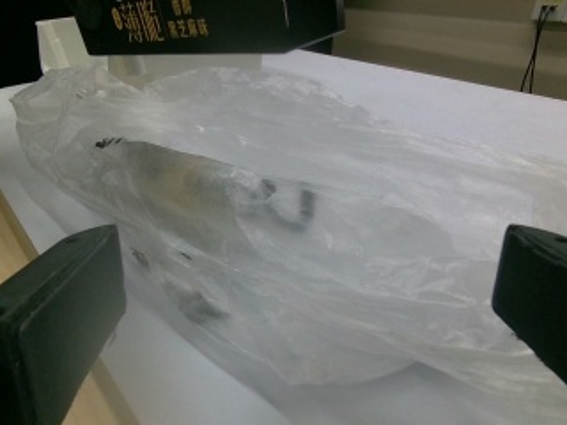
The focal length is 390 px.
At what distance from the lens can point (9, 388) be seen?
56mm

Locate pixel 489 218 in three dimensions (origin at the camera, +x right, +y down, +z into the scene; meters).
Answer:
(0.135, 0.004, 0.256)

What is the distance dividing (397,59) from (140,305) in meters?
1.65

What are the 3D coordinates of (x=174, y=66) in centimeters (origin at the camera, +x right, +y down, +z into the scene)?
(-10.6, -14.2, 36.9)

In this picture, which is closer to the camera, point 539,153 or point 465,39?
point 539,153

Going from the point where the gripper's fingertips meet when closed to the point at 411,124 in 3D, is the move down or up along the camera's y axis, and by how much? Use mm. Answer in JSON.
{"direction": "up", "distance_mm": 94}

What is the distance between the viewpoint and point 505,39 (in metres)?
1.33

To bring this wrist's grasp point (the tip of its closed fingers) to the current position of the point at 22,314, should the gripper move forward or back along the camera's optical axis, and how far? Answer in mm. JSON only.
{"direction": "back", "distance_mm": 56}

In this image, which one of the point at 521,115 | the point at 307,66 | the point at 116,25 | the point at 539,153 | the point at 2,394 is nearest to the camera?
the point at 2,394

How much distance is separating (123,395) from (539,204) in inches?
10.88

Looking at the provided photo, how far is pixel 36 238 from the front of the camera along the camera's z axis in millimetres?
250

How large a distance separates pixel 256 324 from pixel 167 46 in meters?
0.16

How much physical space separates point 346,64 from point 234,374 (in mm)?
517

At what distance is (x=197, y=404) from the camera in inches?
6.25

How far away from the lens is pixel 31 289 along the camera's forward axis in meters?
0.06

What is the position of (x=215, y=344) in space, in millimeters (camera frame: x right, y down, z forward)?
(-33, 63, 182)

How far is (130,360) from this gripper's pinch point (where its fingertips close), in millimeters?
118

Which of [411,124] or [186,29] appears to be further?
[411,124]

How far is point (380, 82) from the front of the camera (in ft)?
1.65

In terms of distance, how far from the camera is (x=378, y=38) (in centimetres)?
161.9

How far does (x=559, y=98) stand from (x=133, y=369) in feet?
5.20

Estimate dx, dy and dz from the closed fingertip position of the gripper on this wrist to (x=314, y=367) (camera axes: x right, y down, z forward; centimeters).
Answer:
(0.7, 5.8, 4.8)

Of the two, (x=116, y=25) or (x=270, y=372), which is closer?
(x=270, y=372)

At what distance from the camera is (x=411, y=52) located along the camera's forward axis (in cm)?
155.0

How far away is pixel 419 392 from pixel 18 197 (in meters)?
0.31

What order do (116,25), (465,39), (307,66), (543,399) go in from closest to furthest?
(543,399) → (116,25) → (307,66) → (465,39)

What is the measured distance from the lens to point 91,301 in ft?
0.24
